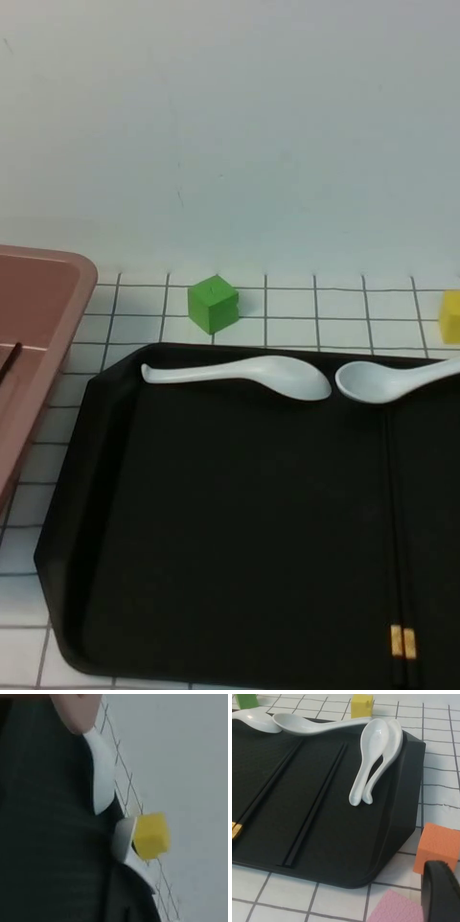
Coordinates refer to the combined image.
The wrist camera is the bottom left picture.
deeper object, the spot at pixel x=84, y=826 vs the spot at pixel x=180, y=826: spot at pixel x=180, y=826
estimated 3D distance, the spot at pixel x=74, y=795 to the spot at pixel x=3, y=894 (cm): 17
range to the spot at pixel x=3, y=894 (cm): 34
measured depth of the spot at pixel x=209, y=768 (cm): 72
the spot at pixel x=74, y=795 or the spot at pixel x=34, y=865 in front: spot at pixel x=34, y=865
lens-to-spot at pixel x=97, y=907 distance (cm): 54
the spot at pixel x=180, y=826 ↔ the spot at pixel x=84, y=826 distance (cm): 28
